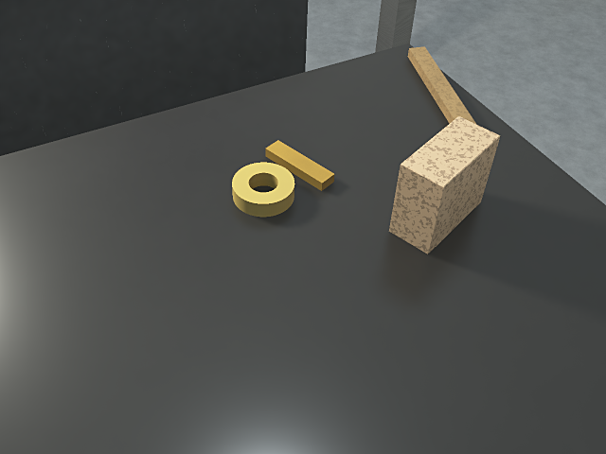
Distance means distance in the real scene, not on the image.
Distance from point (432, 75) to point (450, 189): 30.8cm
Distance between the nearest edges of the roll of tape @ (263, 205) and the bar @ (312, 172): 1.6cm
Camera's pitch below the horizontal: 45°
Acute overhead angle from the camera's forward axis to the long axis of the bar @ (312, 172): 50°
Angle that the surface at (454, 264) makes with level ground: 0°
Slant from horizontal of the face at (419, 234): 90°
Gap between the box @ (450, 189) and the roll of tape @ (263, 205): 10.9cm
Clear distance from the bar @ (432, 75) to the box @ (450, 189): 9.3cm
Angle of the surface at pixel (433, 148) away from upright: 90°
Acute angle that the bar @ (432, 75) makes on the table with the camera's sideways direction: 77°
